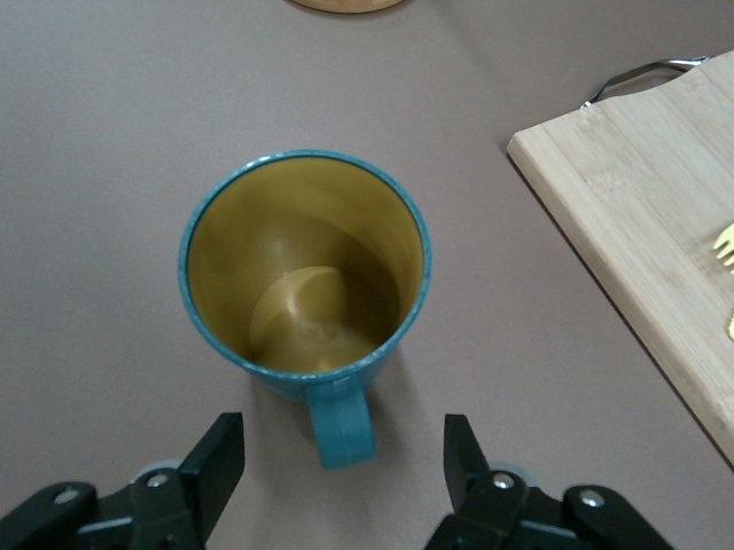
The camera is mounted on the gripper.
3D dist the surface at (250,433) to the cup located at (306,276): 8.2 centimetres
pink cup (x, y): can't see any pink cup
